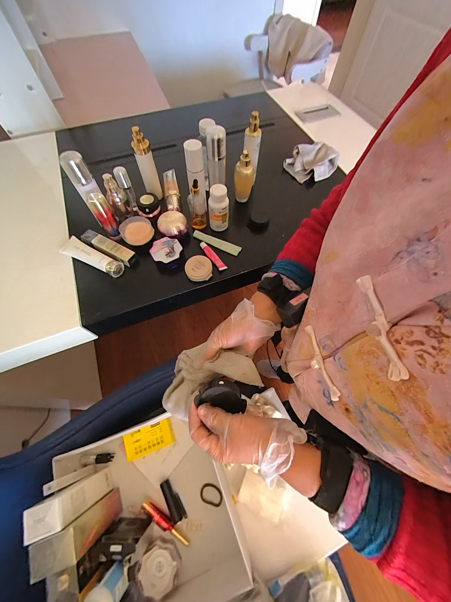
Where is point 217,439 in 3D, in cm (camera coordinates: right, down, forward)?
(-1.0, 16.9, 27.9)

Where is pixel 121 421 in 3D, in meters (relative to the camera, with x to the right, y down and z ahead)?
(-0.255, 0.297, 0.562)

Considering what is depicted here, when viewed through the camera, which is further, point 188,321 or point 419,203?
point 188,321

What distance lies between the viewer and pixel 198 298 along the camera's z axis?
0.60m

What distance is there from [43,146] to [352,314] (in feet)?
3.83

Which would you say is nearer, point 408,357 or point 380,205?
point 408,357

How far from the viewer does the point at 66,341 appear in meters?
0.52

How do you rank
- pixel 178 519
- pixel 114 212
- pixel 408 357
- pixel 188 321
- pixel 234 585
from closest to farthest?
pixel 408 357
pixel 234 585
pixel 178 519
pixel 114 212
pixel 188 321

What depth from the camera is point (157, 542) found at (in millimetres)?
457

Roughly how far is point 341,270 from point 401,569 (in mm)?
271

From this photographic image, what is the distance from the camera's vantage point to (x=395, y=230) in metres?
0.18

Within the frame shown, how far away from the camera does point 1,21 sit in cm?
55.7

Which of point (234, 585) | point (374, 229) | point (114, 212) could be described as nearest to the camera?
point (374, 229)

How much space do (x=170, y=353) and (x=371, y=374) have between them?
1184mm

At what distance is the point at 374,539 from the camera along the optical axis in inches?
8.30

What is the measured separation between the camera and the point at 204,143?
602 mm

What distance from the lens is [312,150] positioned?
735 millimetres

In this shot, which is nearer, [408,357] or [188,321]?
[408,357]

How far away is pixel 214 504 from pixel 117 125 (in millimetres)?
1187

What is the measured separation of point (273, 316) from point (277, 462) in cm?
18.0

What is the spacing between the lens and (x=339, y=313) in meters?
0.24

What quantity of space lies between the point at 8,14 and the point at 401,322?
1251 mm

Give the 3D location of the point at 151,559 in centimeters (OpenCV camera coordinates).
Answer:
(-14.4, 50.0, 44.1)
